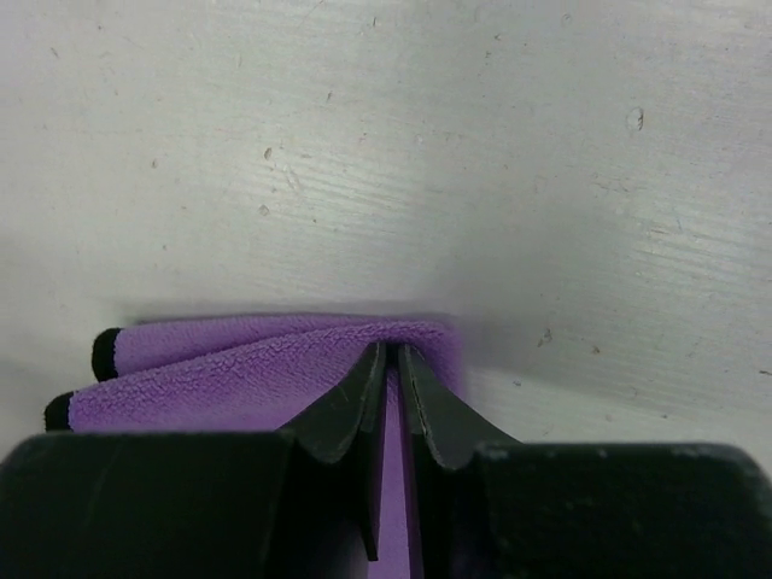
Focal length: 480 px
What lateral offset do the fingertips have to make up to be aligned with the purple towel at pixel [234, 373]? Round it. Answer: Left 2 in.
